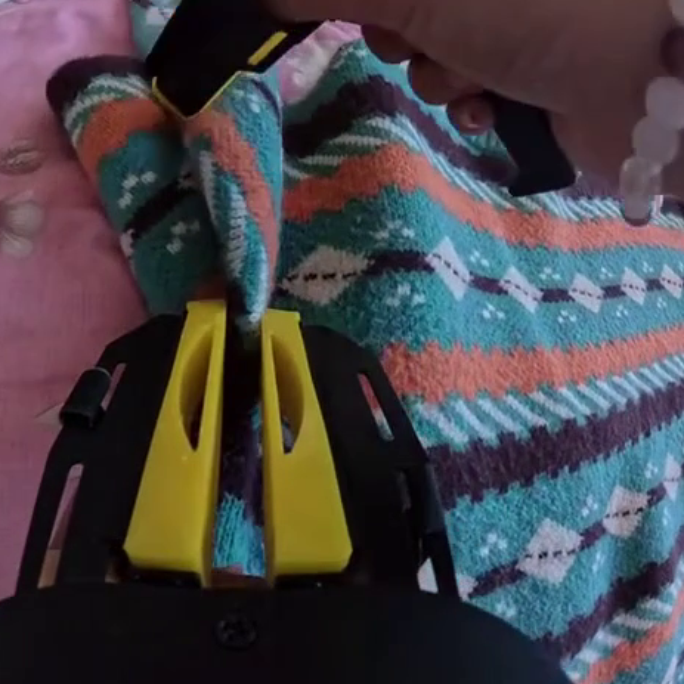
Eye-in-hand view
(1) which one closer to camera, the spot at (52, 253) or the spot at (297, 505)?
Solution: the spot at (297, 505)
(2) which one closer to camera, the spot at (399, 102) or the spot at (129, 448)?
Solution: the spot at (129, 448)
(3) which one closer to camera, the spot at (2, 294) or the spot at (531, 514)?
Solution: the spot at (2, 294)
(4) Checking: how far is the spot at (436, 340) from my camera right now?
Solution: 7.4 inches
